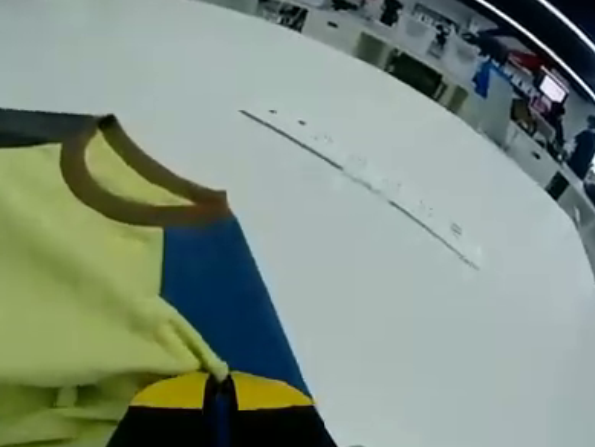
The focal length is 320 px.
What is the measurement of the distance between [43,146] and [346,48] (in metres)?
2.115

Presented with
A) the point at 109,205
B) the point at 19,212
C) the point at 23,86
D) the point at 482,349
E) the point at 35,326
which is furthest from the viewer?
the point at 23,86

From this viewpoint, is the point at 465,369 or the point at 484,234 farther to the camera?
the point at 484,234

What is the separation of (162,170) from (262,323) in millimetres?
128

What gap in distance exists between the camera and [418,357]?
0.183m

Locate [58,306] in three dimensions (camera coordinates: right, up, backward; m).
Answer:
(-0.106, -0.039, -0.114)

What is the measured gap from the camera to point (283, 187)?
9.91 inches

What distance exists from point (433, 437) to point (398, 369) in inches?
1.95

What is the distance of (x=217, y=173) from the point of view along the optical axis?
0.772ft

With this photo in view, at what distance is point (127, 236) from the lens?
0.161m

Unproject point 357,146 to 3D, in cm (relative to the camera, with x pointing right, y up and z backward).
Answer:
(7.0, 8.6, -35.6)

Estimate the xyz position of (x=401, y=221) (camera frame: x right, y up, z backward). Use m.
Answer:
(0.094, 0.002, -0.281)

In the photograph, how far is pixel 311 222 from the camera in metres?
0.234

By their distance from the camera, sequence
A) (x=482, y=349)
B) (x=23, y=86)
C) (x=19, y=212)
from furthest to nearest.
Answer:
1. (x=23, y=86)
2. (x=482, y=349)
3. (x=19, y=212)

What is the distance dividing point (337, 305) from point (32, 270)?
6.75 inches

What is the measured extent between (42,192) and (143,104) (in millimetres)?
153

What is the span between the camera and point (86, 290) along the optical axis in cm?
12.4

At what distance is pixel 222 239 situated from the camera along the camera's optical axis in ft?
0.608

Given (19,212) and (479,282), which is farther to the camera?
(479,282)

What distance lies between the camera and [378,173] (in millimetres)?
326

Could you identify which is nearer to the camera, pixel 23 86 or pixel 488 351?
pixel 488 351

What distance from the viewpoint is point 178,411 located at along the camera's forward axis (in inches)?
3.11

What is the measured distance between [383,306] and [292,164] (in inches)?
5.63
